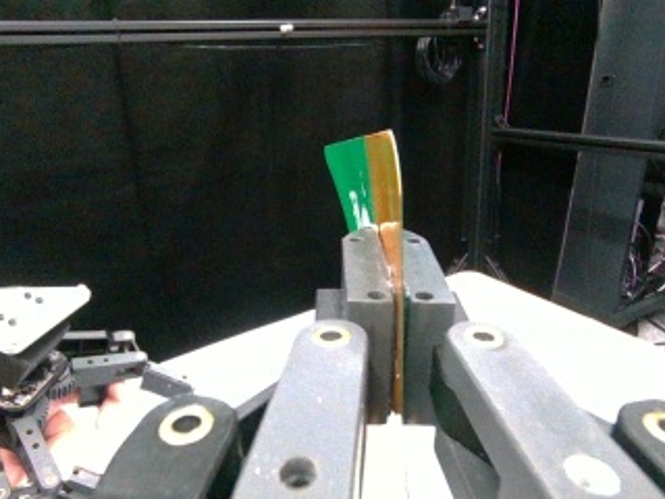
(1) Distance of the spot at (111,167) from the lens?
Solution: 100.8 cm
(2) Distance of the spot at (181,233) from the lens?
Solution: 111.9 cm
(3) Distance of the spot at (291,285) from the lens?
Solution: 130.4 cm
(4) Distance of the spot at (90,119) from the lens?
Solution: 96.3 cm
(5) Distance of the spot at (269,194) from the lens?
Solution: 119.6 cm
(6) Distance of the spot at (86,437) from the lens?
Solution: 29.4 cm
